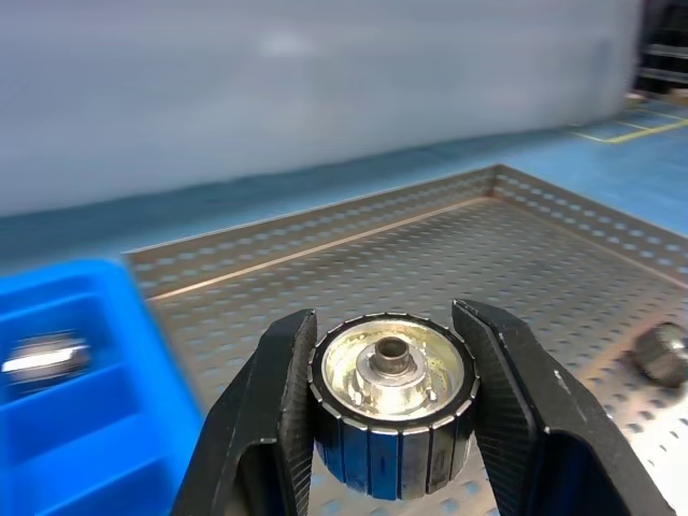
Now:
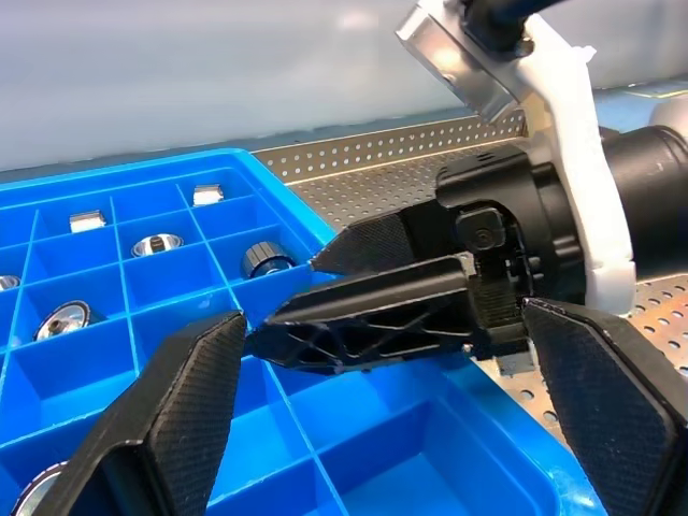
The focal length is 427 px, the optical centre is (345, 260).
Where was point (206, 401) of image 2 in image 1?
on the gripper
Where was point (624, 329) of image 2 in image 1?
on the gripper
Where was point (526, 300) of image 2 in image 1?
on the gripper
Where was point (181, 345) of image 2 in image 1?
on the gripper
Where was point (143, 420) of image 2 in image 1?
on the gripper
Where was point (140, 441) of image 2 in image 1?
on the gripper
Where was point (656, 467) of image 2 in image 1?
on the gripper
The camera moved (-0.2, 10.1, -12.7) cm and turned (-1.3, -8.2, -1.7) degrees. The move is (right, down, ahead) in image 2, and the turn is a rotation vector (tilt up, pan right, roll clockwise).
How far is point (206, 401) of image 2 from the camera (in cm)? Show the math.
In image 1: it moves with the camera, so can't triangulate
Estimated depth ≈ 7.8 cm
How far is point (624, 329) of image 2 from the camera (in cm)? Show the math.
In image 1: it moves with the camera, so can't triangulate
Estimated depth ≈ 7.5 cm
